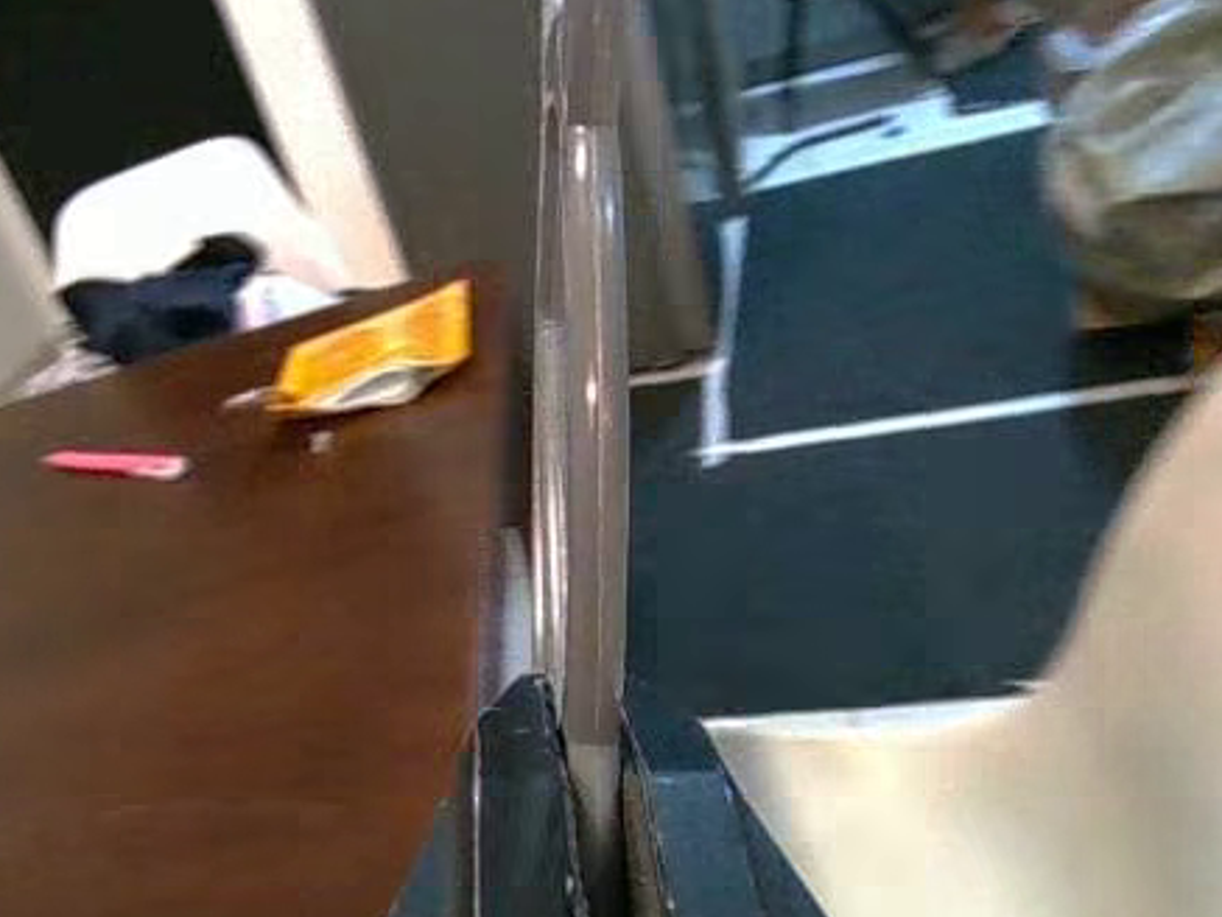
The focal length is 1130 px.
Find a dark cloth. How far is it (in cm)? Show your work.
Position in the image: (132, 320)
Endpoints: (83, 329), (256, 273)
Size in pixels = sqrt((256 - 83)**2 + (329 - 273)**2) = 182 px
Real size ~ 18.3 cm
Distance = focal length * real size / size in pixels = 1130 * 18.3 / 182 = 113.6 cm
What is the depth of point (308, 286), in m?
1.18
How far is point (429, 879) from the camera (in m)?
0.08
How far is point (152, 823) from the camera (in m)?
0.40
